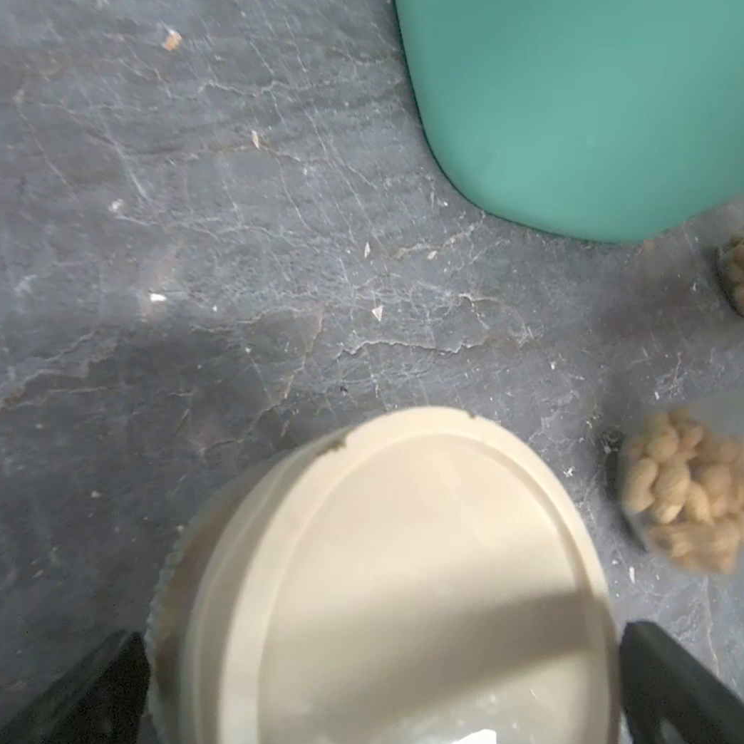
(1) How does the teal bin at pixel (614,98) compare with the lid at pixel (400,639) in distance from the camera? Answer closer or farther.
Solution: farther
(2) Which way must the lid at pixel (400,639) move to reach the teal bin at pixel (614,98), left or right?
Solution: right
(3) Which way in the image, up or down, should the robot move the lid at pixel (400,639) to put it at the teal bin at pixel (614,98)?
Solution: up
